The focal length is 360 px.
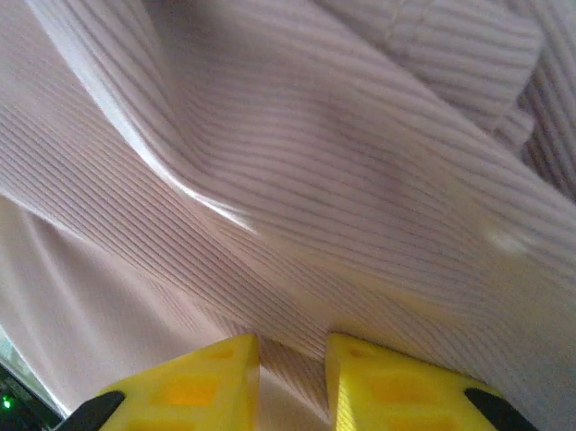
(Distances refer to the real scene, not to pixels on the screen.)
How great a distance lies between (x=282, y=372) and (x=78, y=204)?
6.4 centimetres

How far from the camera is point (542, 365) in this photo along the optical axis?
6.8 cm

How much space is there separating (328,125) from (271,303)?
0.043 meters

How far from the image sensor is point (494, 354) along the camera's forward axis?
0.225 feet

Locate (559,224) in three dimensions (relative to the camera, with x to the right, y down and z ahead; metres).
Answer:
(0.043, 0.001, 0.057)

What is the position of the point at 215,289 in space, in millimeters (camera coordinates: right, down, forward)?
(-17, 17, 84)

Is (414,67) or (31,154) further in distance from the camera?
(31,154)

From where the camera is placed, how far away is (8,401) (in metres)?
0.391

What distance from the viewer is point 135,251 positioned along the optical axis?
0.083 metres

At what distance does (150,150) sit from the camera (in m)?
0.067

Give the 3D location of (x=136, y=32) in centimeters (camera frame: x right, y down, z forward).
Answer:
(-2.6, -3.1, 6.2)

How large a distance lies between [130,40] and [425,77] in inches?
1.99

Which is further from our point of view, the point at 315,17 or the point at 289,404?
the point at 289,404

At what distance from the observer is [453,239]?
6.6 centimetres

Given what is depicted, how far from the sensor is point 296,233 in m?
0.067

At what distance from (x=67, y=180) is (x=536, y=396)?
108 mm

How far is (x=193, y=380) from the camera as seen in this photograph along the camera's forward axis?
7.0cm

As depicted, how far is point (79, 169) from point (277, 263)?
5.0 centimetres

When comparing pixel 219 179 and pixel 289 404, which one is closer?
pixel 219 179

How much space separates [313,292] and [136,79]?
54mm

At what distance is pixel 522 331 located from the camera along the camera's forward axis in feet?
0.223
